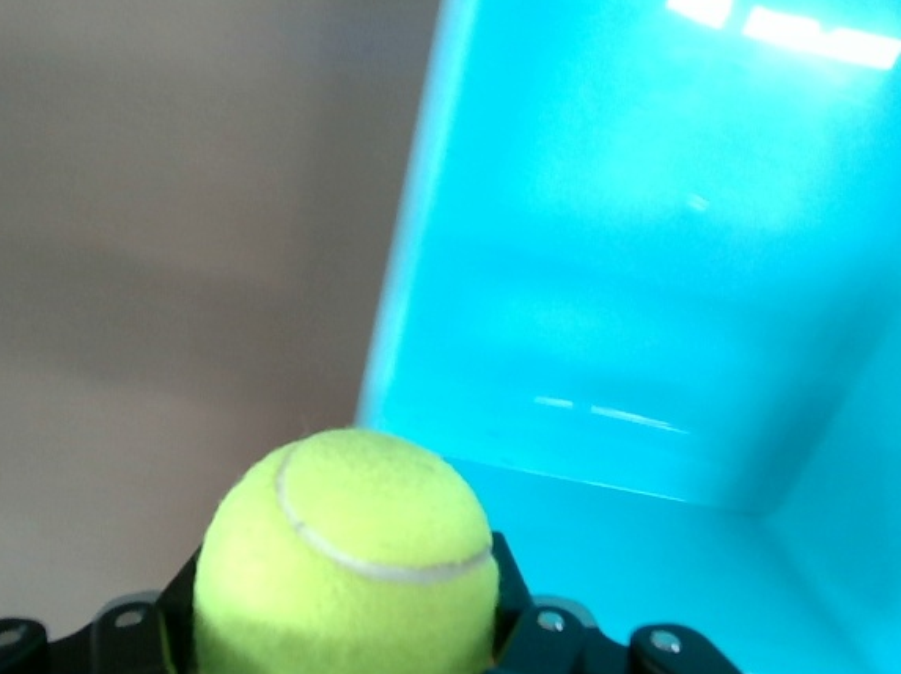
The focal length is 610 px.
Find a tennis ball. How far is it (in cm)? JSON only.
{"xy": [346, 575], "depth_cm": 10.9}
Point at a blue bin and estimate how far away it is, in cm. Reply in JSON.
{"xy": [640, 327], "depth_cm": 29.1}
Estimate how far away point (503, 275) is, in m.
0.28
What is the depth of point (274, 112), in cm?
24.7
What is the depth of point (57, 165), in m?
0.26
